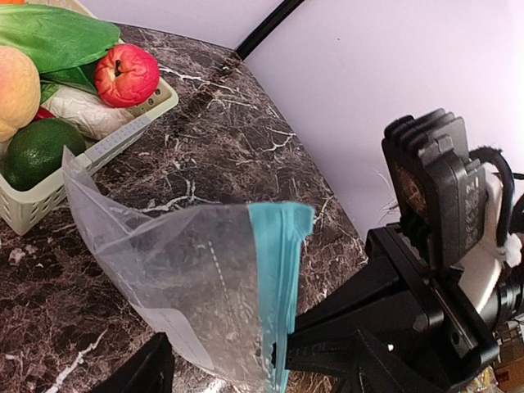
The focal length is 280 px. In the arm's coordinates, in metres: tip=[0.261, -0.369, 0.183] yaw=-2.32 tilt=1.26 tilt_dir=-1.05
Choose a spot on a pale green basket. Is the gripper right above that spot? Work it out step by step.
Pale green basket: pixel (28, 201)
Where the gripper would land: (123, 364)
Offset right in the picture ≈ -0.108 m
Offset up in the picture ≈ 0.066 m
Picture right, in the arm's axes = (cos(yaw), sin(yaw)) = (cos(-2.32), sin(-2.32)) = (-0.681, -0.732)
Picture up, in the arm's axes = (-sin(yaw), cos(yaw)) = (0.732, -0.681)
Move = offset right × picture right + offset up × picture up = -0.108 × (-0.681, -0.732) + 0.066 × (0.732, -0.681) = (0.122, 0.034) m
New position = tip + move = (0.261, -0.369) + (0.122, 0.034) = (0.383, -0.335) m
Length of the move = √(0.122² + 0.034²) = 0.127 m
Lined up (within 0.02 m)? 0.127 ≥ 0.02, so no
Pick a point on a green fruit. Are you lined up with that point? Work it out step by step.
Green fruit: pixel (35, 149)
Where the gripper would land: (123, 364)
Offset right in the picture ≈ -0.129 m
Offset up in the picture ≈ 0.116 m
Picture right, in the arm's axes = (cos(yaw), sin(yaw)) = (cos(-2.32), sin(-2.32)) = (-0.681, -0.732)
Picture up, in the arm's axes = (-sin(yaw), cos(yaw)) = (0.732, -0.681)
Move = offset right × picture right + offset up × picture up = -0.129 × (-0.681, -0.732) + 0.116 × (0.732, -0.681) = (0.173, 0.015) m
New position = tip + move = (0.261, -0.369) + (0.173, 0.015) = (0.434, -0.354) m
Length of the move = √(0.173² + 0.015²) = 0.174 m
Lined up (within 0.02 m)? 0.174 ≥ 0.02, so no
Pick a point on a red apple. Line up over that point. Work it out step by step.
Red apple: pixel (128, 73)
Where the gripper would land: (123, 364)
Offset right in the picture ≈ -0.096 m
Offset up in the picture ≈ 0.208 m
Picture right, in the arm's axes = (cos(yaw), sin(yaw)) = (cos(-2.32), sin(-2.32)) = (-0.681, -0.732)
Picture up, in the arm's axes = (-sin(yaw), cos(yaw)) = (0.732, -0.681)
Move = offset right × picture right + offset up × picture up = -0.096 × (-0.681, -0.732) + 0.208 × (0.732, -0.681) = (0.218, -0.071) m
New position = tip + move = (0.261, -0.369) + (0.218, -0.071) = (0.479, -0.440) m
Length of the move = √(0.218² + (-0.071)²) = 0.229 m
Lined up before the move (within 0.02 m)? 0.229 ≥ 0.02, so no
